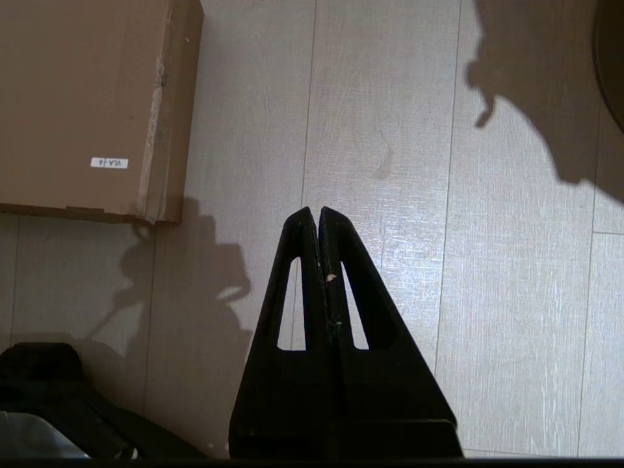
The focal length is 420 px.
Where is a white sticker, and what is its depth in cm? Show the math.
Location: (111, 163)
Edges: (91, 162), (128, 164)
Size in the image = √((128 − 91)² + (164 − 162)²) = 37 px
Physical size ≈ 4.1 cm
Depth = focal length × physical size / size in the image = 420 × 4.1 / 37 = 46.5 cm
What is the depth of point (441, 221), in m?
0.543
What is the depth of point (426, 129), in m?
0.541
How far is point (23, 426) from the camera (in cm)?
34.8
